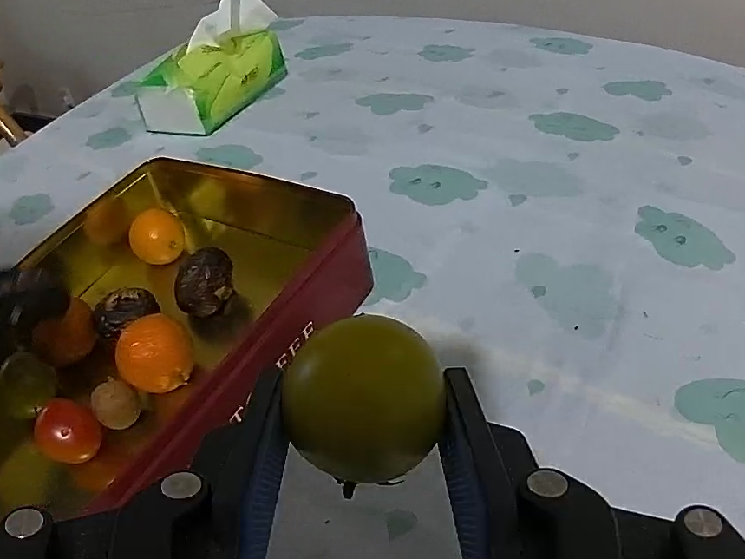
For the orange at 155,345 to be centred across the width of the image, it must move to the right.
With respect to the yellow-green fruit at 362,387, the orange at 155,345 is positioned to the left in the frame.
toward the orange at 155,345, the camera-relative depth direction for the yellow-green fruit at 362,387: farther
